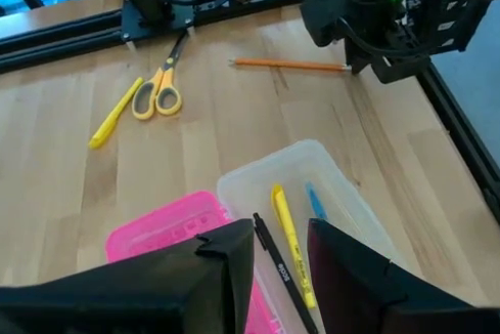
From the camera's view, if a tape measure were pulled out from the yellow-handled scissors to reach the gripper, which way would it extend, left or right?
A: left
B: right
B: right
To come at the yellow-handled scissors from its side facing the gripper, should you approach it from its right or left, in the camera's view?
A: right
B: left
A: right
